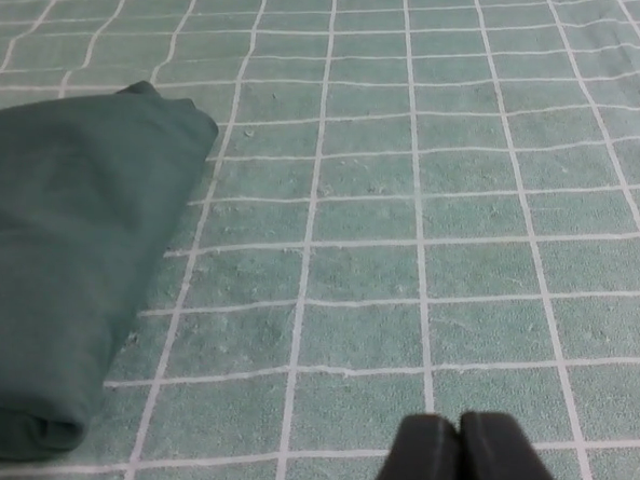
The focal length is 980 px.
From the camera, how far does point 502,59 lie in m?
0.568

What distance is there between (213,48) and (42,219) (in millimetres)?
259

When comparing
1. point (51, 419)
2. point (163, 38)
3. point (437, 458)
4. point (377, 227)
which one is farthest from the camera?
point (163, 38)

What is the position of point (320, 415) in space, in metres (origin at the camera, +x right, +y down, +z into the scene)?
(0.000, 0.060, 0.336)

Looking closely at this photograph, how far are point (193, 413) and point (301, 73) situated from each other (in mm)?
277

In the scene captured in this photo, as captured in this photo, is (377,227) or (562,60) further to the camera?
(562,60)

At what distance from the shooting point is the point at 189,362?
366 millimetres

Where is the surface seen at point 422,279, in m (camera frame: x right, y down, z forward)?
(0.041, 0.016, 0.394)

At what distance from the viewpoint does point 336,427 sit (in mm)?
330

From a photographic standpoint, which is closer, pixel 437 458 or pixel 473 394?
pixel 437 458

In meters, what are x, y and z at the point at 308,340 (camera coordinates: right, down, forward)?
(-0.004, 0.038, 0.369)

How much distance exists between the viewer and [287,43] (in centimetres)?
61.0

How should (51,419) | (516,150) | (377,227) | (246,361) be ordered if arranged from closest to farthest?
(51,419)
(246,361)
(377,227)
(516,150)

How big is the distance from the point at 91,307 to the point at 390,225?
139 millimetres

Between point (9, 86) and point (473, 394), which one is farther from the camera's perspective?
point (9, 86)

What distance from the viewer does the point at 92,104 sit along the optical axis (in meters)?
0.446

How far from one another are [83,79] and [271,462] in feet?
1.077

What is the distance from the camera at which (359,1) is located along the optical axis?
0.662 m

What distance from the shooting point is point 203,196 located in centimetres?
46.3

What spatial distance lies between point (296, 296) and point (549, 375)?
0.108m

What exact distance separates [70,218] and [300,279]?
0.298ft

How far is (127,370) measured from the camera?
36.5cm

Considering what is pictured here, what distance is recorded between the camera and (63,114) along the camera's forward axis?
1.433 ft
